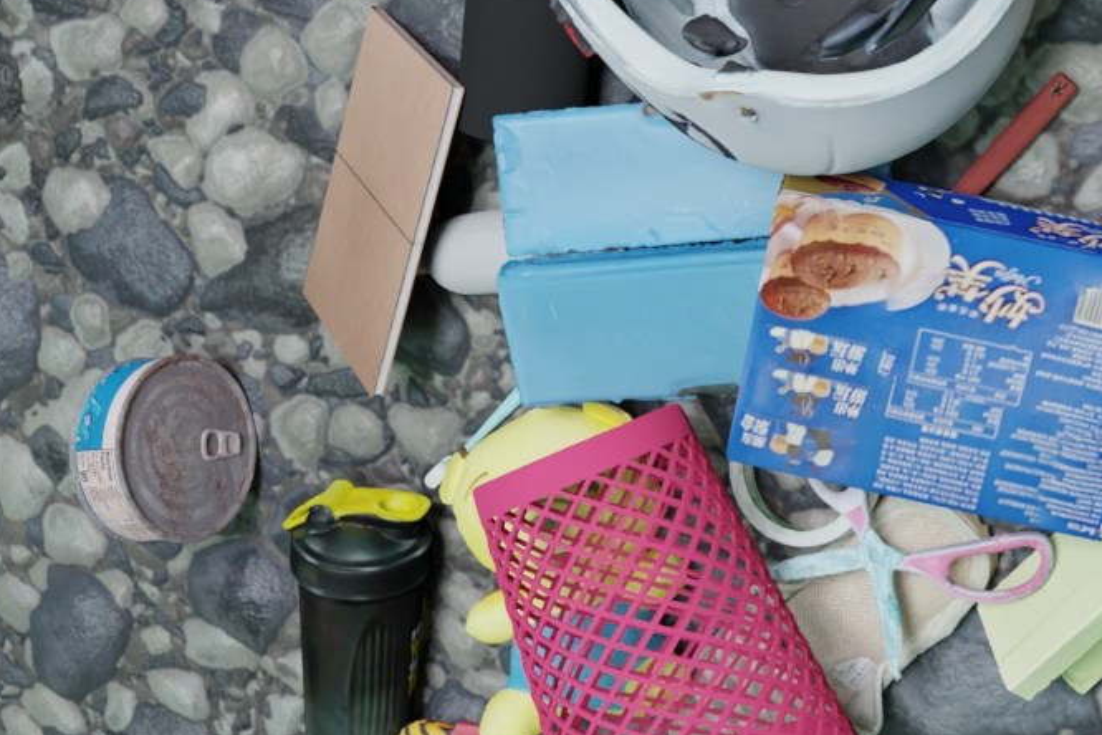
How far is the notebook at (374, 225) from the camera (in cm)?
96.5
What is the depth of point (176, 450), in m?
1.03
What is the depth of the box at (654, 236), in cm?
85.7
